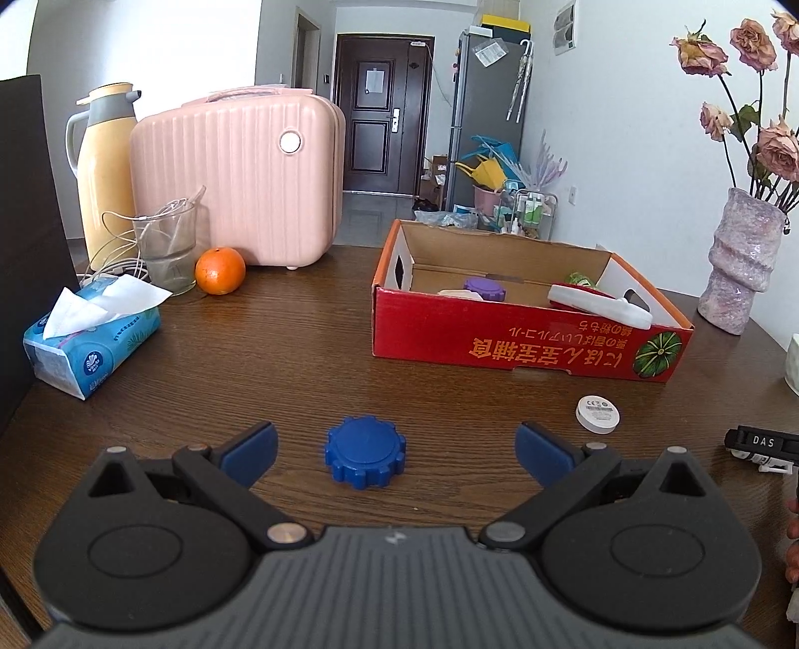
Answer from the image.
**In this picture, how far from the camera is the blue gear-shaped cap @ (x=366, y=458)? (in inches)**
I'd estimate 8.8 in.

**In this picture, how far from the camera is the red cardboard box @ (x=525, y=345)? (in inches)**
I'd estimate 12.6 in.

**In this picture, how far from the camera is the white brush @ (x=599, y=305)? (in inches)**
I'd estimate 11.6 in.

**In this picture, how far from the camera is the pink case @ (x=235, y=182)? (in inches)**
I'd estimate 16.3 in.

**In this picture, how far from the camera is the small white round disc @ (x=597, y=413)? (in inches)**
I'd estimate 11.0 in.

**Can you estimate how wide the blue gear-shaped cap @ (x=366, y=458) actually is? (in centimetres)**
I'd estimate 5.2 cm.

